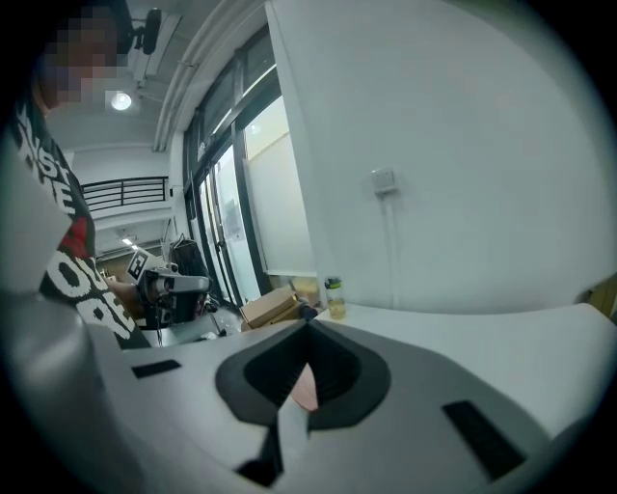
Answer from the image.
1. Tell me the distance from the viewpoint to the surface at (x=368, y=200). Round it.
54 centimeters.
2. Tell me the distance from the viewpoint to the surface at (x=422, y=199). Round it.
43 centimeters.
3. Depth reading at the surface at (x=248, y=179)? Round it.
139 centimeters.
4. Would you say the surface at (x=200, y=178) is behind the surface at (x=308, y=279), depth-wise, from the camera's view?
Yep.
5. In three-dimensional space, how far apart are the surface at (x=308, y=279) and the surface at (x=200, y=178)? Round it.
261 centimeters.
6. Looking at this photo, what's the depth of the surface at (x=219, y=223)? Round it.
186 centimeters.
